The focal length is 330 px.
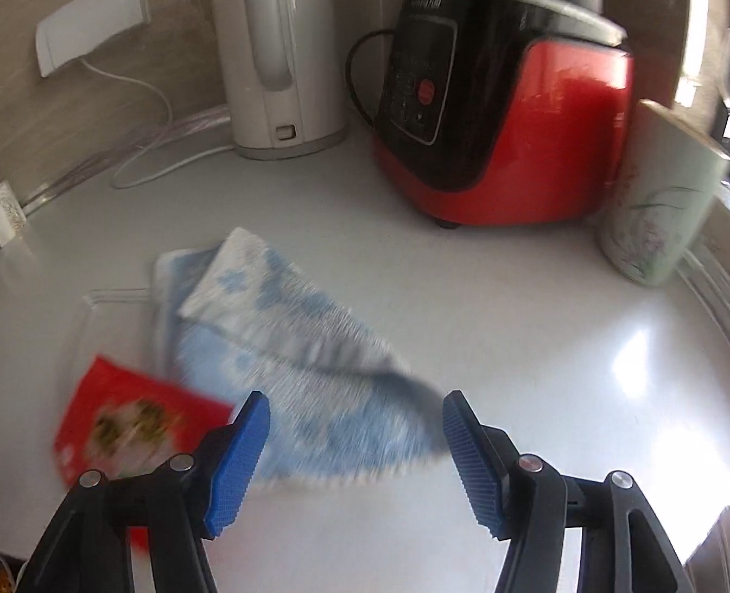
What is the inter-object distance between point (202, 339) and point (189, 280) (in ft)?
0.25

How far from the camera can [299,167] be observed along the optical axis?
1.088 feet

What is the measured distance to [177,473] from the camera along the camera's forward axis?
64 millimetres

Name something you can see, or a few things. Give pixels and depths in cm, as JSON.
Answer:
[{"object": "blue towel", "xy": [302, 368], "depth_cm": 17.8}]

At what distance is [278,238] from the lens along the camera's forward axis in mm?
254

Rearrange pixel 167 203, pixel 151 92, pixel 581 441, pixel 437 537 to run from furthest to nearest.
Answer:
pixel 151 92 → pixel 167 203 → pixel 581 441 → pixel 437 537

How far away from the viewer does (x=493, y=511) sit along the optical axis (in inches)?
2.53

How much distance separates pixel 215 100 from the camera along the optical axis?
0.45 metres

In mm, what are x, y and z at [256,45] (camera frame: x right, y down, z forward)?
(-88, -212, 211)

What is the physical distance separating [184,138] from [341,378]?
495 mm

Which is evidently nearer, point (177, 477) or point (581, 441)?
point (177, 477)

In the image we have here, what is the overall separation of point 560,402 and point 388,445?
0.10 metres

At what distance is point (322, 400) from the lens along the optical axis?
16.6 cm

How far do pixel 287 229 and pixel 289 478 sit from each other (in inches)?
7.38

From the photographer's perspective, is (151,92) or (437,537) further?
(151,92)

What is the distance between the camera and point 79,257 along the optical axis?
0.26 m

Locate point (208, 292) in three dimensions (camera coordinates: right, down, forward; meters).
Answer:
(-0.100, -0.003, 0.198)

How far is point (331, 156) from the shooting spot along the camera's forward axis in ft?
1.13
